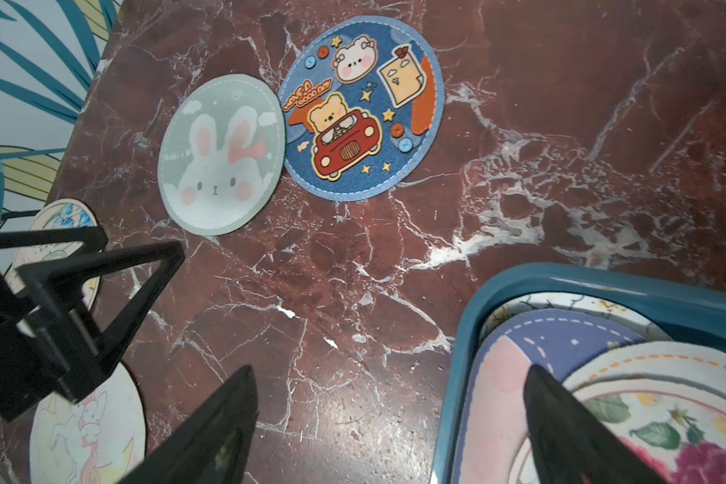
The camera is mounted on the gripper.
The gripper needs to line up with the blue coaster located at x=363, y=86; what side-to-side move does that take in centimetres?
=> Left: 3 cm
The blue coaster located at x=363, y=86: how far in front of the fingers, along the direction the hand points in centimetres?
=> 27 cm
My camera shows the blue coaster located at x=363, y=86; should I move up or down in this frame to point straight at it?
=> Up
